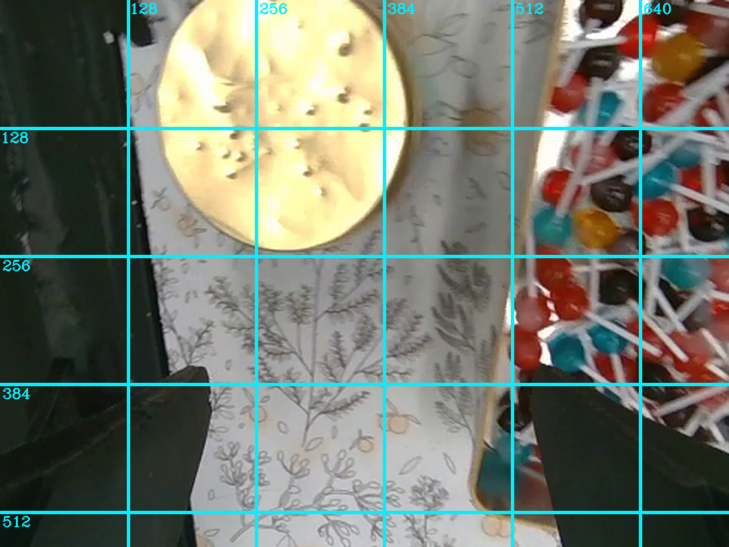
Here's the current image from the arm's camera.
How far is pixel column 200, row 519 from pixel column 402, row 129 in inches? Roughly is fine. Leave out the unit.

10

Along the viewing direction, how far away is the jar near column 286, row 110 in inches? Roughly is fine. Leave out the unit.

7

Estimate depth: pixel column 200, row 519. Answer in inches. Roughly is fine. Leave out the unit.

12

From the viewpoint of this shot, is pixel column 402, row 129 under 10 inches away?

Yep.

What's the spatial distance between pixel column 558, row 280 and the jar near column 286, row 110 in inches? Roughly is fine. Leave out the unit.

5

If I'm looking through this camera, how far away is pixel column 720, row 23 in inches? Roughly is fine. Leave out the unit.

7

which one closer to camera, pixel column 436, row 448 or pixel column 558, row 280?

pixel column 558, row 280

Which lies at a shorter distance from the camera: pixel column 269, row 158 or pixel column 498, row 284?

pixel column 269, row 158

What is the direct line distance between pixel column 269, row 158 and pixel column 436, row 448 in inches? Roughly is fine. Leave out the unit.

6

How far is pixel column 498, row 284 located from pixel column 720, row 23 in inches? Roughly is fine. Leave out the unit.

5

